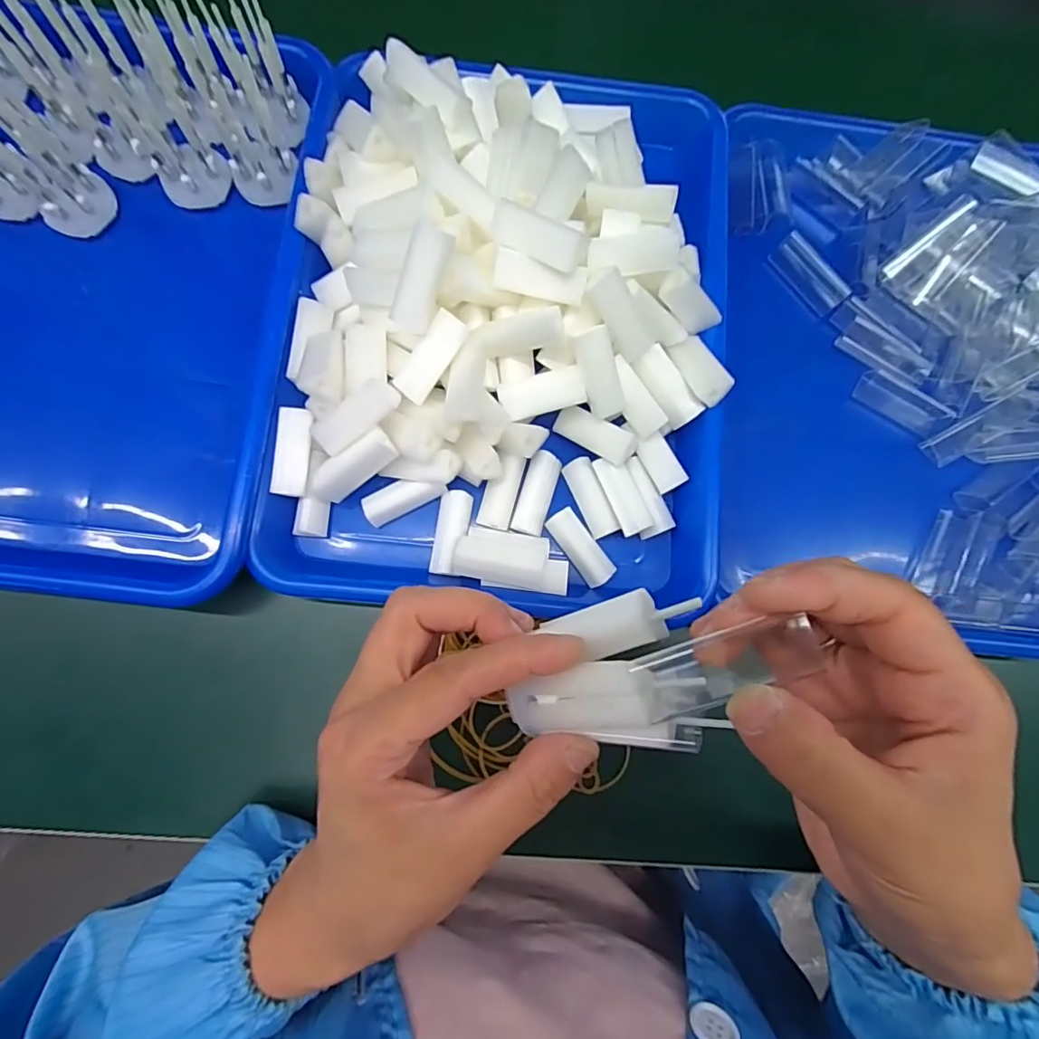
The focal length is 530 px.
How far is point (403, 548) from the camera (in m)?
0.248
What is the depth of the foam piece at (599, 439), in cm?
29.2
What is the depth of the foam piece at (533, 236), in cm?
24.8
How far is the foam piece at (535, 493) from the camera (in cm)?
29.4
